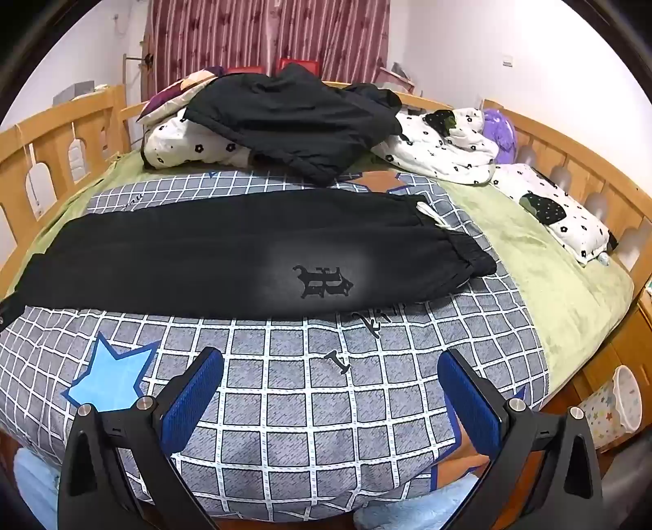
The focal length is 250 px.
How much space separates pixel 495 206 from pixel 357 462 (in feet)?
2.68

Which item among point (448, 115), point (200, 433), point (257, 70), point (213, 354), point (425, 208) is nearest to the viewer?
point (213, 354)

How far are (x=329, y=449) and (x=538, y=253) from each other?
2.129 feet

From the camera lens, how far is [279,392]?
22.2 cm

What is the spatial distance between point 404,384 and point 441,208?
420 millimetres

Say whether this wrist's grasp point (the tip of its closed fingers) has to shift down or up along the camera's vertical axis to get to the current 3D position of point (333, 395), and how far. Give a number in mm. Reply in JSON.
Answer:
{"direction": "down", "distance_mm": 78}

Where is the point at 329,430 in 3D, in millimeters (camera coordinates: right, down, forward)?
(-2, 140, 200)

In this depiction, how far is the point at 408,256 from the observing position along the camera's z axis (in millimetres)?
350

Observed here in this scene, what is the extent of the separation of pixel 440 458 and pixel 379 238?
304 mm

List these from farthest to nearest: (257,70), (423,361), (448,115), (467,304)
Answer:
(257,70) > (448,115) > (467,304) > (423,361)

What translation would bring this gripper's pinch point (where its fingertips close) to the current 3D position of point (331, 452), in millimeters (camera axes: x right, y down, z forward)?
(0, 120, 58)

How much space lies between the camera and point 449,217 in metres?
0.50

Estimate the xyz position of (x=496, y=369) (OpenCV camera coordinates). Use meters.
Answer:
(0.205, 0.113, 0.248)

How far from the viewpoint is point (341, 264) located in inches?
13.16

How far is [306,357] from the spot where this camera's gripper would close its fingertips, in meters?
0.14

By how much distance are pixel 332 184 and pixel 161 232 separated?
1.302 ft

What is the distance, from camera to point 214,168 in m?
0.63

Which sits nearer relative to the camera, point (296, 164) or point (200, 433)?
point (200, 433)

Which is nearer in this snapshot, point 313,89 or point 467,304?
point 467,304

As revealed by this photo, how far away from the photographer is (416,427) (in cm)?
20.9

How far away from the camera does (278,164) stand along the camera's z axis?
61.3cm

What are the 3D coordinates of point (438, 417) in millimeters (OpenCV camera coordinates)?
(112, 145, 216)

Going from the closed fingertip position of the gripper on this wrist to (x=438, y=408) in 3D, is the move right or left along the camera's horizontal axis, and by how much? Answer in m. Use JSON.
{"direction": "right", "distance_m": 0.112}

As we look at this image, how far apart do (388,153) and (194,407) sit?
2.697 feet

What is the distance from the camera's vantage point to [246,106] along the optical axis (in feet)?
1.61

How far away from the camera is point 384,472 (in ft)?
0.59

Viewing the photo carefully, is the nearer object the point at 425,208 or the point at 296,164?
the point at 425,208
